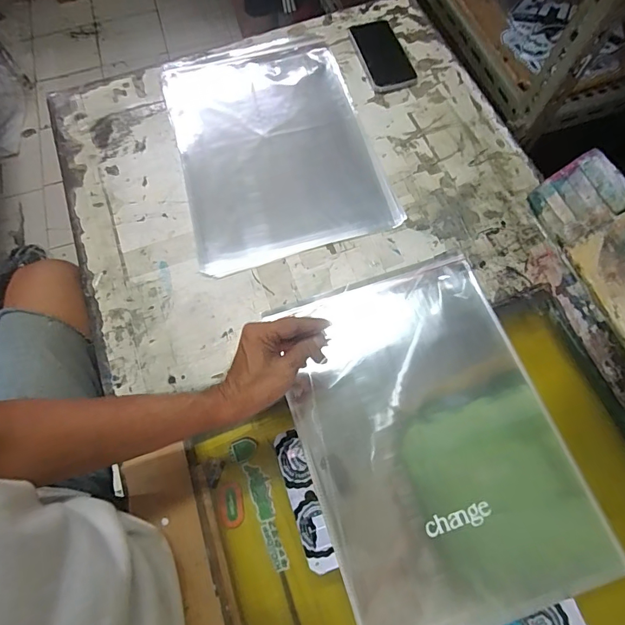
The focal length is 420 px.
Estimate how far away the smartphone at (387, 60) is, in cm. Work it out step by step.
Opposite edges: (369, 22), (398, 89)
Real size across the line of sight ≈ 12.9 cm
Size in the image = sqrt((398 - 369)^2 + (89 - 22)^2) = 73 px
Depth = focal length * real size / size in the image = 420 * 12.9 / 73 = 74.2 cm
